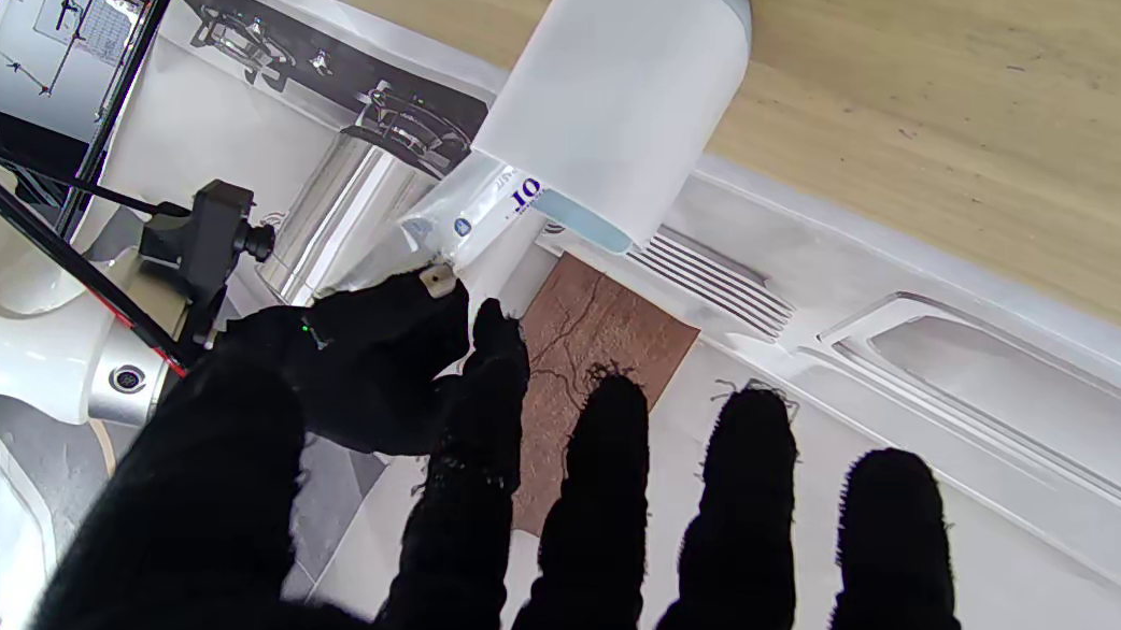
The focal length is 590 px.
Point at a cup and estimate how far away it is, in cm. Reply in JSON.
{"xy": [618, 90], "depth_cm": 25.0}
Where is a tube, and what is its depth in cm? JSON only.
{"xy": [473, 219], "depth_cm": 27.4}
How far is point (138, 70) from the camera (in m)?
0.97
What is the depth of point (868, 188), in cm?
39.8
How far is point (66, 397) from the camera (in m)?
0.24
